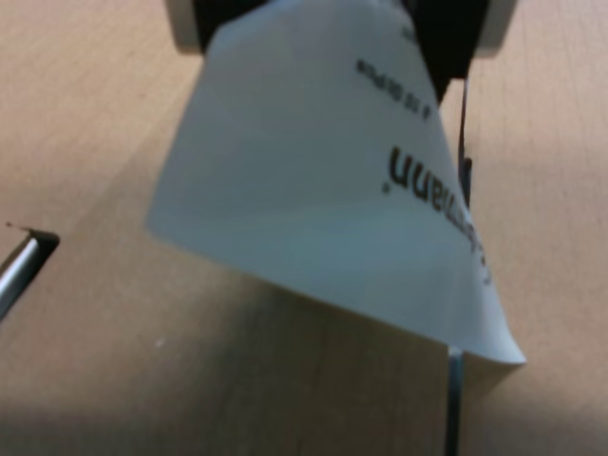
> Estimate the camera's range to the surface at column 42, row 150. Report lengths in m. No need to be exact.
0.14 m
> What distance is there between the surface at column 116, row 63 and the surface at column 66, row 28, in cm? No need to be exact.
3 cm
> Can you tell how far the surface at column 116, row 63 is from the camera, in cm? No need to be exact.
17 cm
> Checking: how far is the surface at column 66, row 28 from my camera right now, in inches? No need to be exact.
7 in
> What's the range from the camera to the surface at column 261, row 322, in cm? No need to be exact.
10 cm
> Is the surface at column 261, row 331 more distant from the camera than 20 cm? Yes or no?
No
